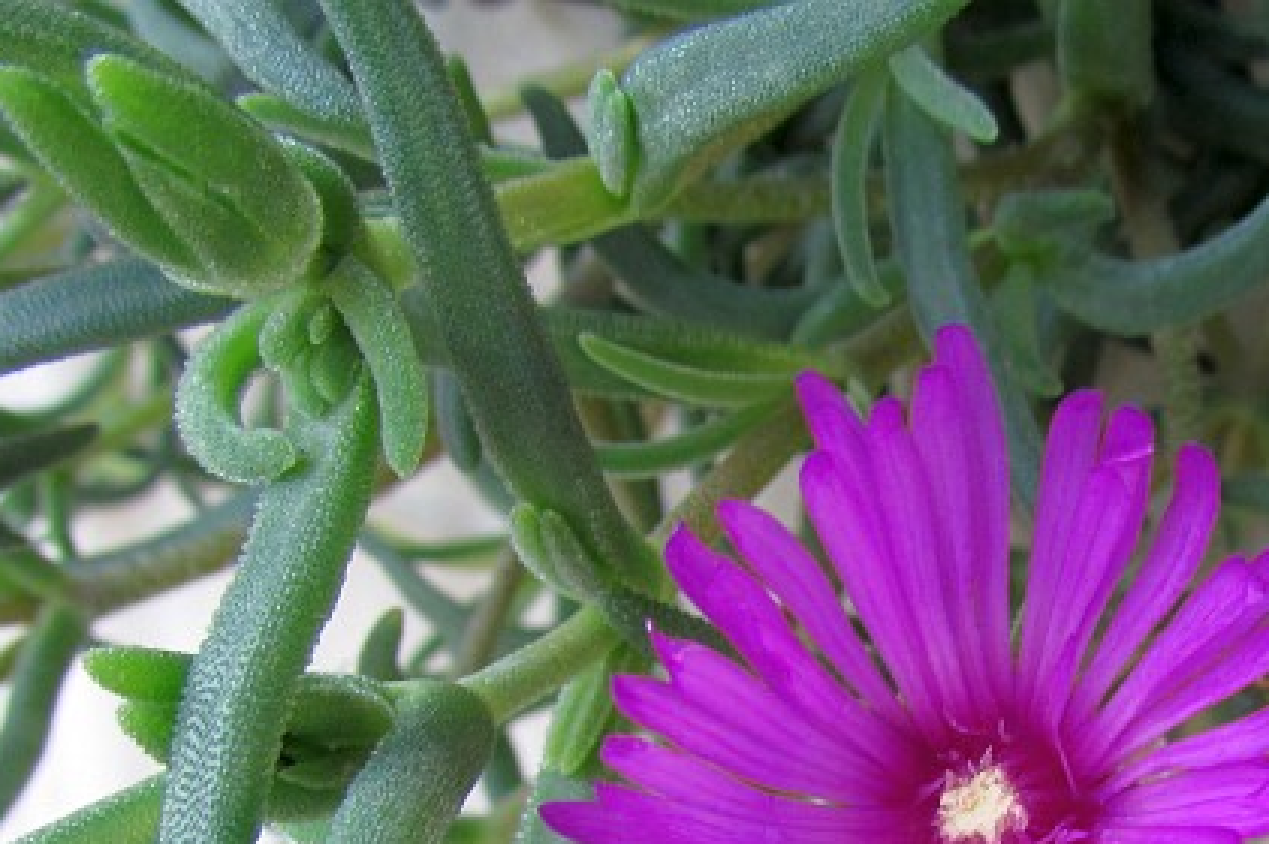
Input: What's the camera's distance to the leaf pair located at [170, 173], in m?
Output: 0.164
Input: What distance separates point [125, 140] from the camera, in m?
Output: 0.163
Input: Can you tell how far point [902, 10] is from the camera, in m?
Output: 0.175
